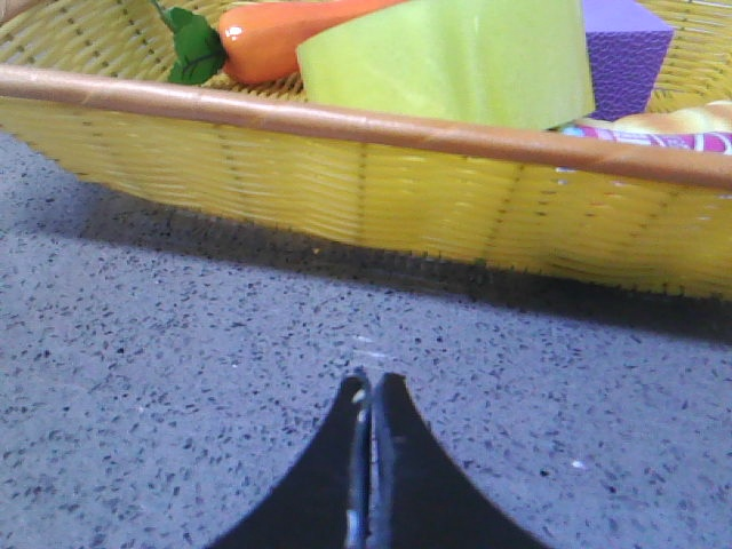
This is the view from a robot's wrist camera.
[request] In standard pixel coordinates, does the purple block at x=629, y=39 have a smaller x-coordinate than the orange carrot at x=263, y=33?
[reply] no
[request] Which gripper side, left or right, should face away from the orange carrot at x=263, y=33 for a sideways push, as the camera sees it?
[reply] right
[request] Taking x to grow rightward, would the offset dx = x_centre - x_object for the purple block at x=629, y=39 be negative or positive?
[reply] negative
